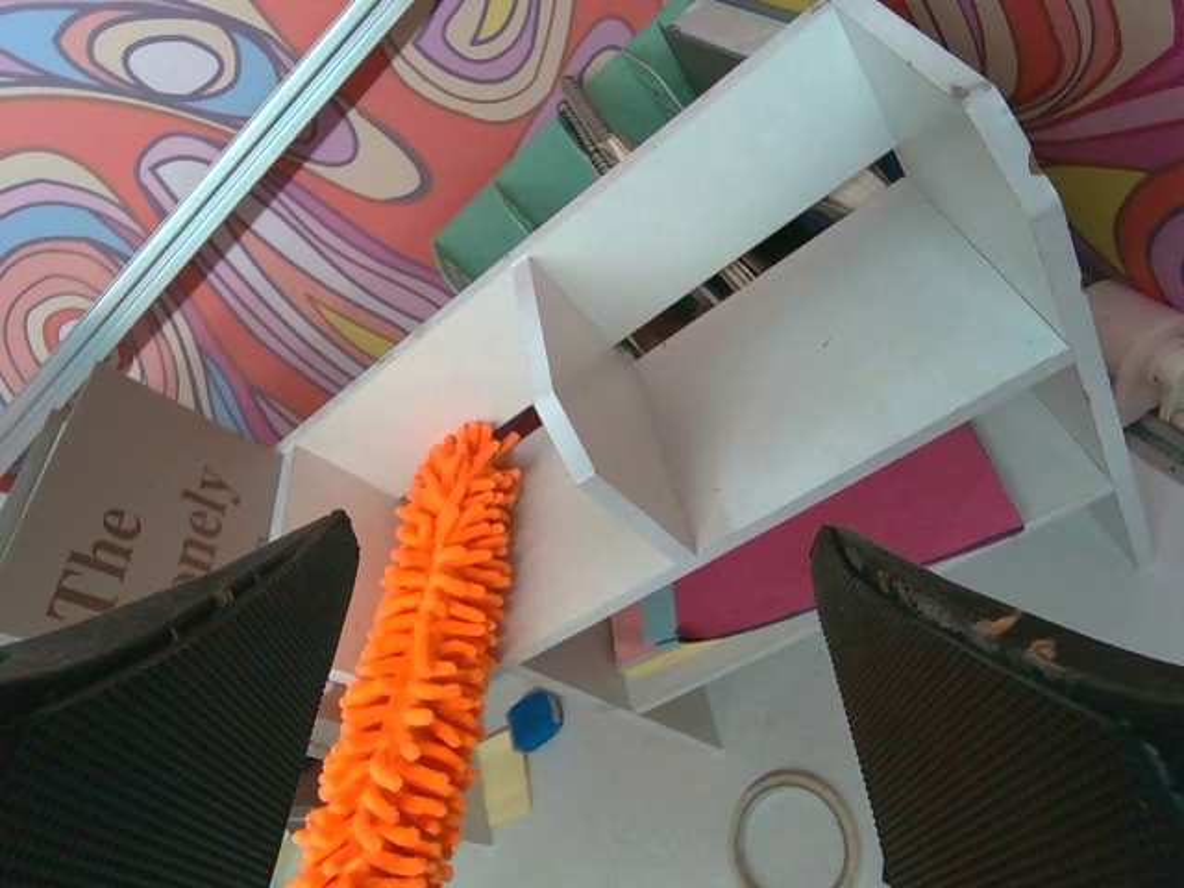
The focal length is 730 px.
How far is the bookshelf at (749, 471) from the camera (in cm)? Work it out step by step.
Real size: about 33.0 cm
Edge pixels: (511, 666), (1063, 216)
Size in pixels = sqrt((1063 - 511)^2 + (666 - 216)^2) = 712 px
Depth = focal length * real size / size in pixels = 730 * 33.0 / 712 = 33.8 cm
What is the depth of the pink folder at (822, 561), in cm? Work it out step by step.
Real size: about 20.9 cm
Edge pixels: (680, 633), (996, 475)
Size in pixels = sqrt((996 - 680)^2 + (633 - 475)^2) = 353 px
Depth = focal length * real size / size in pixels = 730 * 20.9 / 353 = 43.2 cm
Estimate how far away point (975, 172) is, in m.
0.273
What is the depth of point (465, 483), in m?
0.433
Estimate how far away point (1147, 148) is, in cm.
36.7
